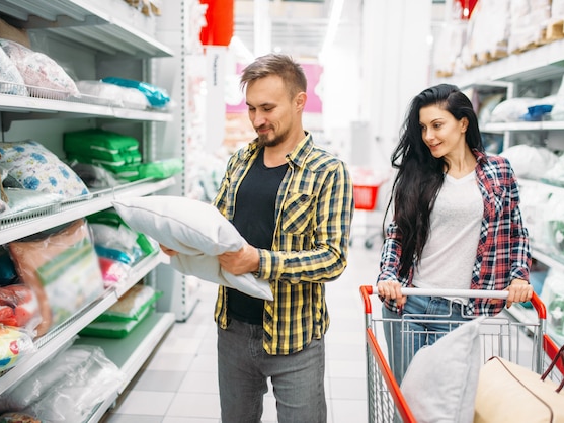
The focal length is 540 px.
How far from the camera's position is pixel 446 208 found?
199 centimetres

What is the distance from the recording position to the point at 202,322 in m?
4.35

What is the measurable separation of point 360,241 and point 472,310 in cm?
606

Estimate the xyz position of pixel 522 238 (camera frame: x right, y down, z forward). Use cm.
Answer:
(88, 10, 198)

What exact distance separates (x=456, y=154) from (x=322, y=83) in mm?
10967

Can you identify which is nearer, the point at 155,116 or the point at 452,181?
the point at 452,181

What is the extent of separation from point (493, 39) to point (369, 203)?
2.80 meters

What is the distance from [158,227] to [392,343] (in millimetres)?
991

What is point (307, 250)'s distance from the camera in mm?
1700

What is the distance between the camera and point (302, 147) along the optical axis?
1.74 metres

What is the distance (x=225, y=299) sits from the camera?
186 cm

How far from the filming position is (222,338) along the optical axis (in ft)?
6.16

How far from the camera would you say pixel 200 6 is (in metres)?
4.40

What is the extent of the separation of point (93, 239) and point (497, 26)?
3.61m

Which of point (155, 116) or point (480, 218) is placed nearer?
point (480, 218)

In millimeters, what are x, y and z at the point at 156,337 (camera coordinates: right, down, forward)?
(-828, 832, 3601)

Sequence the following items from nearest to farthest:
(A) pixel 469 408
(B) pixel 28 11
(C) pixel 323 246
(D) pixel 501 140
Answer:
(A) pixel 469 408 < (C) pixel 323 246 < (B) pixel 28 11 < (D) pixel 501 140

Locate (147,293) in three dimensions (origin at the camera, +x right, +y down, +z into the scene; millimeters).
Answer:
(-915, 560, 3707)

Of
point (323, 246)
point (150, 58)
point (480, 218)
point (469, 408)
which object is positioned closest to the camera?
point (469, 408)

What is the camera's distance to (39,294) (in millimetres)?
2233

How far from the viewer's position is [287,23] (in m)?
14.4

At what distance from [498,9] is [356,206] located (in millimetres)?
3198
